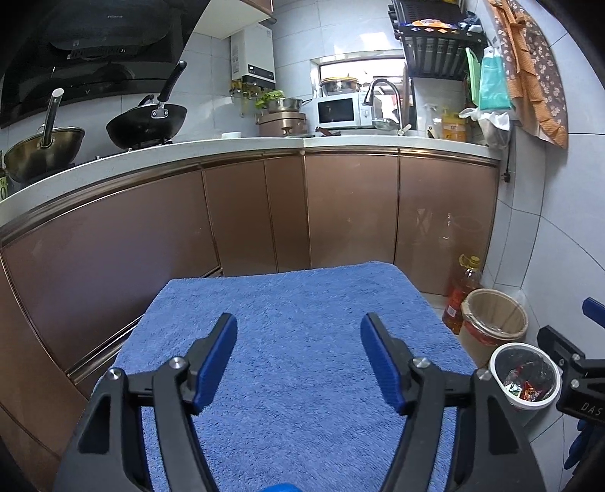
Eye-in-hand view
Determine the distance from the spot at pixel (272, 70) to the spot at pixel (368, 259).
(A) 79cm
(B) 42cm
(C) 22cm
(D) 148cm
(D) 148cm
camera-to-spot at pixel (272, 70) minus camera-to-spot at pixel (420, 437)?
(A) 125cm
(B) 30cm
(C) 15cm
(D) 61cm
(A) 125cm
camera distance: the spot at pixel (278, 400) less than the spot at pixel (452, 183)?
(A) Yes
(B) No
(A) Yes
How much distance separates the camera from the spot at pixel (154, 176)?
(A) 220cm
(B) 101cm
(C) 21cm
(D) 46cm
(D) 46cm
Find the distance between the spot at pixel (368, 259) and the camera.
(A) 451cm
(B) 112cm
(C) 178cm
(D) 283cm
(B) 112cm
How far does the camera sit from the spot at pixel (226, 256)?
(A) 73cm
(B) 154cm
(A) 73cm
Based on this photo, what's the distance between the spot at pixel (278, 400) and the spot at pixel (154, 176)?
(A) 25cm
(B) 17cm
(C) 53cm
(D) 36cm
(C) 53cm
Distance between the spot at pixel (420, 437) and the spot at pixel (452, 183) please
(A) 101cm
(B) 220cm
(A) 101cm
